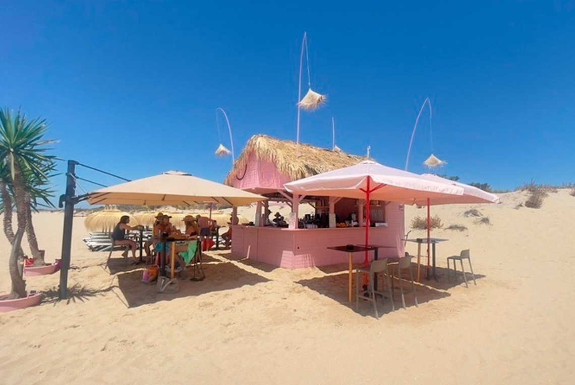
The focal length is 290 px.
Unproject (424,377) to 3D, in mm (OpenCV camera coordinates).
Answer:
(1383, 1862, 2912)

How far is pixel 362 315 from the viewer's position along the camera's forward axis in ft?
14.9

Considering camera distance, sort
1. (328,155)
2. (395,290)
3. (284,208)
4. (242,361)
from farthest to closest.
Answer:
(284,208) → (328,155) → (395,290) → (242,361)

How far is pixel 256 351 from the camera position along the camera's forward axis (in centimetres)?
344

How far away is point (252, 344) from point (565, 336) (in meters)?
4.25

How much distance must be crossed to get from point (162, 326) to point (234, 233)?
246 inches

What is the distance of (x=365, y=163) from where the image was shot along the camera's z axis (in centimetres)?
577

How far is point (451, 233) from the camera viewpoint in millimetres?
16297

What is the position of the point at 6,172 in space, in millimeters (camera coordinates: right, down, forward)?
(-5136, -364, 5266)

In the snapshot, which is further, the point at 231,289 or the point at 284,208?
the point at 284,208

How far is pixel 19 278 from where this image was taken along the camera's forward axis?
495 centimetres

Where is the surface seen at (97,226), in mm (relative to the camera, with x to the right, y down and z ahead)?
(-8095, 1447, 12258)

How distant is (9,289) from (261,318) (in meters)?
5.41

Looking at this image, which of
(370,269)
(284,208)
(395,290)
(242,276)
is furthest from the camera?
(284,208)

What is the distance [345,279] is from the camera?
22.5 feet

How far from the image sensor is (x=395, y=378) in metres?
2.90

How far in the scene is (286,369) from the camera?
3078 mm

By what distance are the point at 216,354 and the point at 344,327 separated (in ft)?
5.89

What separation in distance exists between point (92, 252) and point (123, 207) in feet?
101

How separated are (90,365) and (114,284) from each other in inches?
141

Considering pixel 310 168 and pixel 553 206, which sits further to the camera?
pixel 553 206

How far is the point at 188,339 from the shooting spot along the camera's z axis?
3.77 metres

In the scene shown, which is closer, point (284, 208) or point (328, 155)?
point (328, 155)
